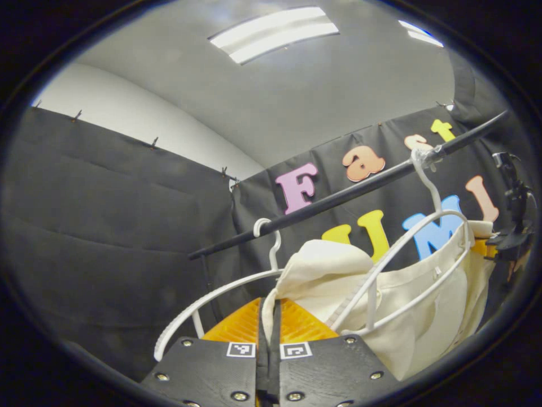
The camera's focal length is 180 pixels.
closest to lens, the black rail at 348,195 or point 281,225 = The black rail at 348,195
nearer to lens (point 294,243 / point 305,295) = Point 305,295
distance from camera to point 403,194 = 28.2 in
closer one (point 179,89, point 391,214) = Point 391,214
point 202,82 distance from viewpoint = 56.3 in
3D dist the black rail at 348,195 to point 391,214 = 26.7 in
